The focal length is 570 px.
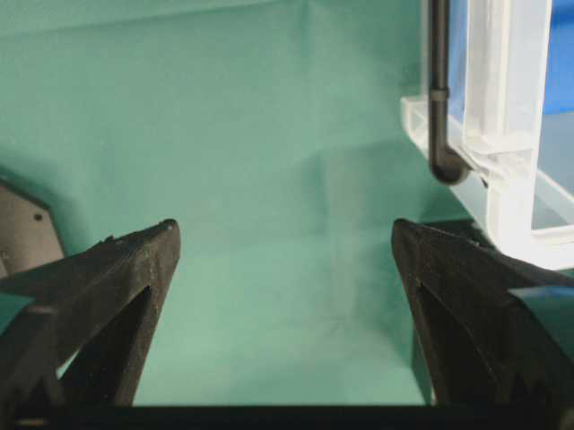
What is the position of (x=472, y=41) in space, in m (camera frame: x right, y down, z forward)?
(0.074, -0.065, 0.218)

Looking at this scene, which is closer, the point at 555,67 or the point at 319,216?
the point at 555,67

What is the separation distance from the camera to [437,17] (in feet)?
0.878

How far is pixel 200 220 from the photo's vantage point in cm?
40.0

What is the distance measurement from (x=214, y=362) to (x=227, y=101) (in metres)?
0.215

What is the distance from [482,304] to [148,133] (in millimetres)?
299

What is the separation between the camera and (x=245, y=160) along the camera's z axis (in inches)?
15.09

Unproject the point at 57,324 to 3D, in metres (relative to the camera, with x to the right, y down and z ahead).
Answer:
(-0.036, 0.019, 0.093)

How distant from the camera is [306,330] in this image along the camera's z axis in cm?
45.4

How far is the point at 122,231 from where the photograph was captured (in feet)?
1.304

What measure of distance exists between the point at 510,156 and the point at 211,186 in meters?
0.215

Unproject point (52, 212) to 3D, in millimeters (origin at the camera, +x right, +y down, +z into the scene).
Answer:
(-151, 1, 384)

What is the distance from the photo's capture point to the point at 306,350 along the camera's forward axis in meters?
0.463

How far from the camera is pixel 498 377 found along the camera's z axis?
0.097 metres

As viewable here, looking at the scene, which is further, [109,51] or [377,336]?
[377,336]

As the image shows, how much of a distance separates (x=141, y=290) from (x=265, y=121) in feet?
0.815

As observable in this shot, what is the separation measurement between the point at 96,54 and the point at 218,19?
76 mm

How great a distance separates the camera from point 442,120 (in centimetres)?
28.7

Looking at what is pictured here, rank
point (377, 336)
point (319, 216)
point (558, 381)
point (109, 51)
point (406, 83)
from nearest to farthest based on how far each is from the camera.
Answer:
point (558, 381)
point (109, 51)
point (406, 83)
point (319, 216)
point (377, 336)

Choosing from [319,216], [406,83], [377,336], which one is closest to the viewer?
[406,83]

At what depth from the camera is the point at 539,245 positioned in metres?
0.244

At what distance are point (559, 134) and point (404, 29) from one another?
0.377ft
